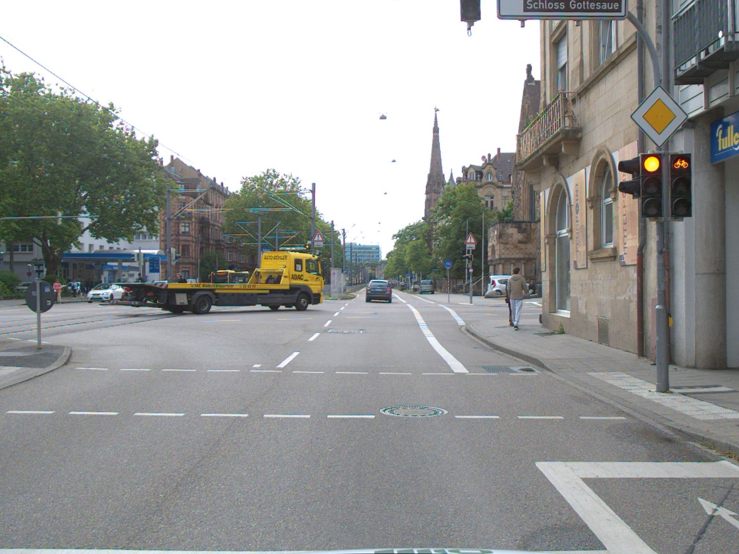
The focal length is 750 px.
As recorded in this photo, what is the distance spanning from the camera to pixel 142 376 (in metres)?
11.5

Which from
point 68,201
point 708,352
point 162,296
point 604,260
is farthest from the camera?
point 68,201

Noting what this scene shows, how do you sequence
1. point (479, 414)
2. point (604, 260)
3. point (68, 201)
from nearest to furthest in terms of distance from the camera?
point (479, 414) < point (604, 260) < point (68, 201)

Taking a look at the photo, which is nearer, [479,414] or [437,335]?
[479,414]

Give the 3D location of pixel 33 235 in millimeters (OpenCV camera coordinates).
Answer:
(-33726, -3967, 75956)

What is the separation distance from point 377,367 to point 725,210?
6.30 meters

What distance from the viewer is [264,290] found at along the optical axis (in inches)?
1309

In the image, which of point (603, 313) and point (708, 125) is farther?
point (603, 313)

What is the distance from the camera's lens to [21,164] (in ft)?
221

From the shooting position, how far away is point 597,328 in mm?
16479

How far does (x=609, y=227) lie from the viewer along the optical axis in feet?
54.2

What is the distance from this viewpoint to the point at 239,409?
8.54m

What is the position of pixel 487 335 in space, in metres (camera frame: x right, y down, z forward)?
(3.24, 1.55, 20.46)

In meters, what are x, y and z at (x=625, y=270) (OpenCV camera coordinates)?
(5.03, -0.12, 14.51)

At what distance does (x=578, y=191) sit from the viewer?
58.3 feet

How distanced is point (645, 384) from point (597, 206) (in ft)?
22.5

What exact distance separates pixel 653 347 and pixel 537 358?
2.07m

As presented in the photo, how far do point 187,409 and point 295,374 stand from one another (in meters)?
3.47

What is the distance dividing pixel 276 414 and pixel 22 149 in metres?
73.7

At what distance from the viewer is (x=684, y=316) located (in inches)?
482

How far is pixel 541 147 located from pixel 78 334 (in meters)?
12.9

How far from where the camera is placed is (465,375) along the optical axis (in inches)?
464

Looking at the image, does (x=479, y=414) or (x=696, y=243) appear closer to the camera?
(x=479, y=414)
